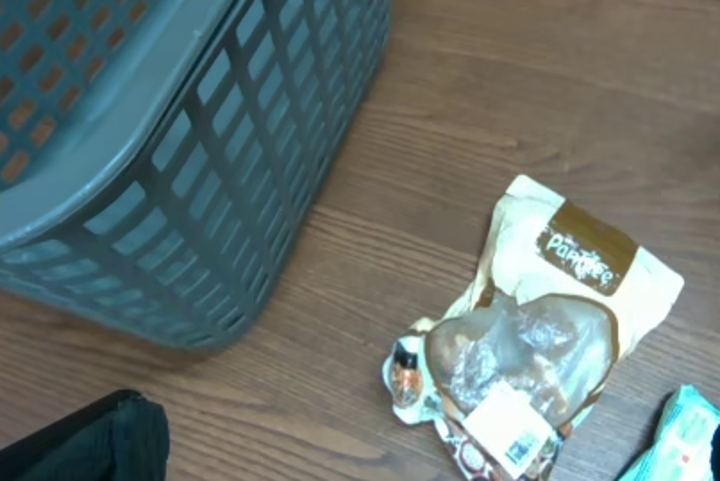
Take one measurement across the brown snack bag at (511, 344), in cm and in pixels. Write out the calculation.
True size: about 12.2 cm
Edge pixels: (453, 304), (594, 402)
Apparent size = sqrt((594 - 453)^2 + (402 - 304)^2) = 172 px
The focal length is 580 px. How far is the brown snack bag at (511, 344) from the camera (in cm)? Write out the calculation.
Distance = focal length * true size / apparent size = 580 * 12.2 / 172 = 41.1 cm
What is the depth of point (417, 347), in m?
0.399
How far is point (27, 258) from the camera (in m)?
0.213
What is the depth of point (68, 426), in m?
0.078
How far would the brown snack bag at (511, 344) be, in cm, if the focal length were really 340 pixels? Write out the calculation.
Distance = focal length * true size / apparent size = 340 * 12.2 / 172 = 24.1 cm
